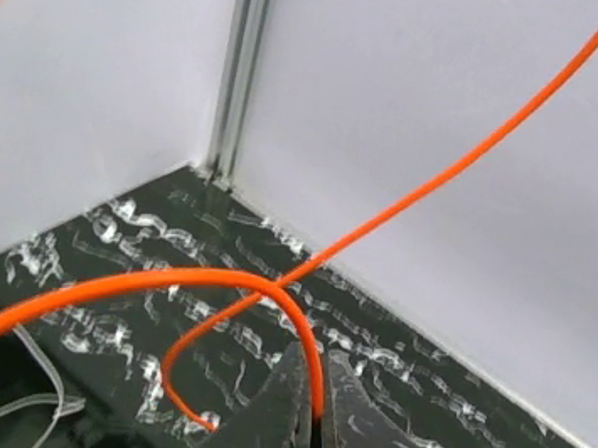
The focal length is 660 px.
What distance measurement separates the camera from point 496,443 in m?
0.626

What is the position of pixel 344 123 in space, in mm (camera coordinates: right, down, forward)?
(51, -110, 741)

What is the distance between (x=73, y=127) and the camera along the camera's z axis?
2.132 ft

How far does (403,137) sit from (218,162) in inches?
10.65

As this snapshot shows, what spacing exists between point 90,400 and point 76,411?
0.047ft

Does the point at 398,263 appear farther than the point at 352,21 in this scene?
Yes

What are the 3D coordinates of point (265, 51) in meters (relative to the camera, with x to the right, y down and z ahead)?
(-0.037, -0.195, 0.767)

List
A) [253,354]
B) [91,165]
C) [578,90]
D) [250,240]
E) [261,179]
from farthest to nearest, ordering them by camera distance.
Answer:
[261,179] > [250,240] > [91,165] > [253,354] > [578,90]

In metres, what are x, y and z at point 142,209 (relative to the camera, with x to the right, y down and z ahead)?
(-0.177, -0.015, 0.759)

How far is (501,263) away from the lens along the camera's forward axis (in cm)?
68.8

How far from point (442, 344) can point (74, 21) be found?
480 mm

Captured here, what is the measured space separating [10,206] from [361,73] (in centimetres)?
37.4

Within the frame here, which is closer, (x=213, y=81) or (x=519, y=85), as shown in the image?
(x=519, y=85)

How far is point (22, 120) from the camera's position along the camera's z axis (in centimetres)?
59.7

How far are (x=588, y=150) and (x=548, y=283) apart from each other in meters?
0.148

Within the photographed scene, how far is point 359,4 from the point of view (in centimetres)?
67.1

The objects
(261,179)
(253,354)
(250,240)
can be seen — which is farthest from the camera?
(261,179)

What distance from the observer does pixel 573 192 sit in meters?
0.612

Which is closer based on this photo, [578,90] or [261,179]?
[578,90]

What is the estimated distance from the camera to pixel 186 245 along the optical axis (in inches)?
28.87

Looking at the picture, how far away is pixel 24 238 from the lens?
0.683 m

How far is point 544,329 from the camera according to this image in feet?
2.251

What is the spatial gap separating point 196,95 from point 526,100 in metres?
0.372
